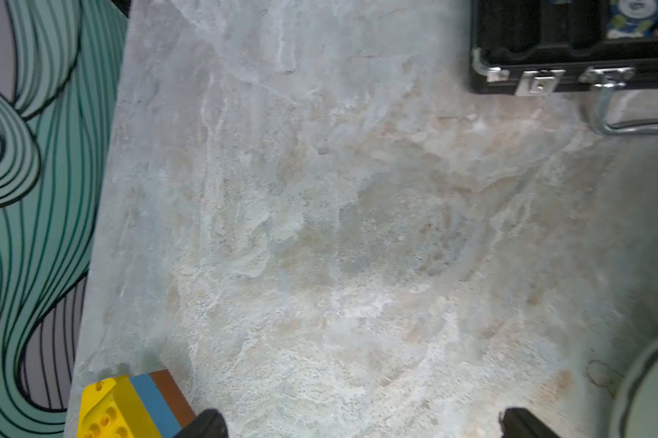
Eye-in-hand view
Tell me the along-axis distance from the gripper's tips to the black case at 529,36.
about 24.0cm
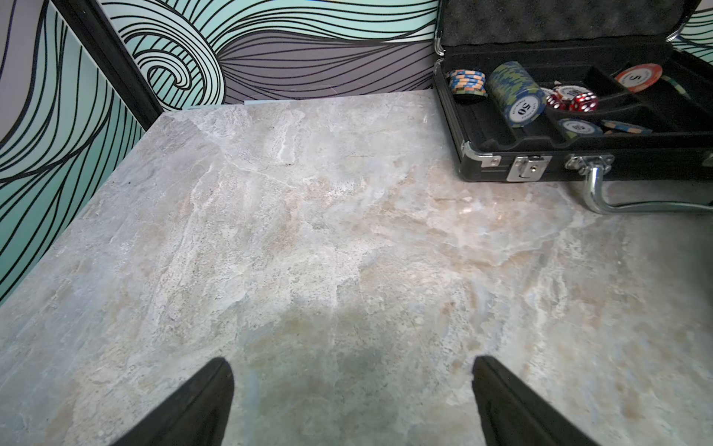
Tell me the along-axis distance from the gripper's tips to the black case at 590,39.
about 30.9cm
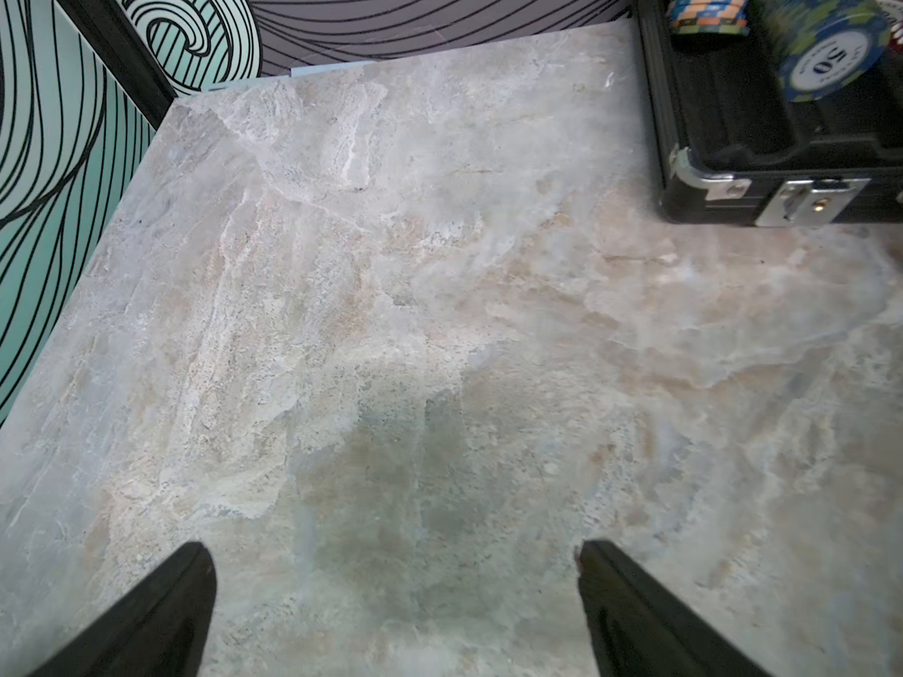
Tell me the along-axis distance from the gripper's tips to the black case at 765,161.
about 12.2cm
